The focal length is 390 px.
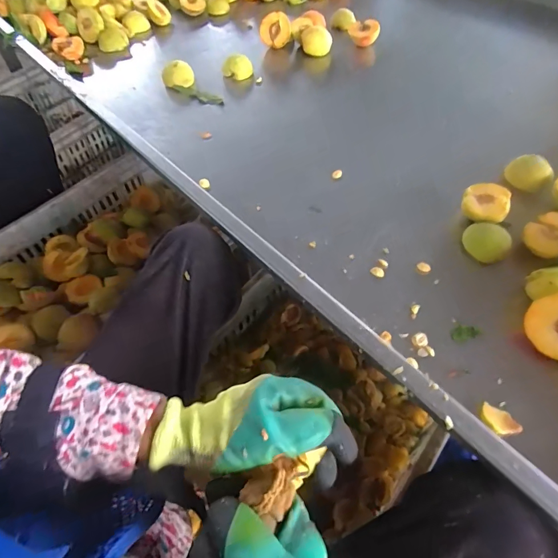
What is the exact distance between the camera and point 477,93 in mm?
747

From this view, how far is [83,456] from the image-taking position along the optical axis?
11.23 inches

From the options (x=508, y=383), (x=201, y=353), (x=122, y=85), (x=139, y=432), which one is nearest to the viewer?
(x=139, y=432)

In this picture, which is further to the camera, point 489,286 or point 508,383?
point 489,286

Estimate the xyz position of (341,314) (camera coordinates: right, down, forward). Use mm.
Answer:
(63, 36, 401)

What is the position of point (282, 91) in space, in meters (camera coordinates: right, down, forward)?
(0.006, -0.351, 0.738)

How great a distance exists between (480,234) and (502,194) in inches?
2.77

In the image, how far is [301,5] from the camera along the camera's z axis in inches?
41.66

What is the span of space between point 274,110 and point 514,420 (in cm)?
60.3

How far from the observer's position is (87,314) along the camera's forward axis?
676 mm

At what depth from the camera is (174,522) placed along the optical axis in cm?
34.1

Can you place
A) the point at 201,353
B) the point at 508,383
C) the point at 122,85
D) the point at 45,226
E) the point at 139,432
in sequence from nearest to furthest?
the point at 139,432 → the point at 508,383 → the point at 201,353 → the point at 45,226 → the point at 122,85

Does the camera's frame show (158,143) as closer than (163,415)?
No

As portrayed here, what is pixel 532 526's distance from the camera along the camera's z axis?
0.956ft

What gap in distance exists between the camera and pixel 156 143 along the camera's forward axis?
0.686 metres

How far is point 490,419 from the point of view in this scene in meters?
0.381

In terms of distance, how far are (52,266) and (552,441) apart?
0.792 m

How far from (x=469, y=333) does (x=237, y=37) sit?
831 mm

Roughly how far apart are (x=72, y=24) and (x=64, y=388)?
963 mm

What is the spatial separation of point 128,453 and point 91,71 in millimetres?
876

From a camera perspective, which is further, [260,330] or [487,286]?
[260,330]

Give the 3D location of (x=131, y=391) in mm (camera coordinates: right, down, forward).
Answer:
(-113, 86, 303)

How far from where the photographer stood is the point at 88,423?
0.282 m
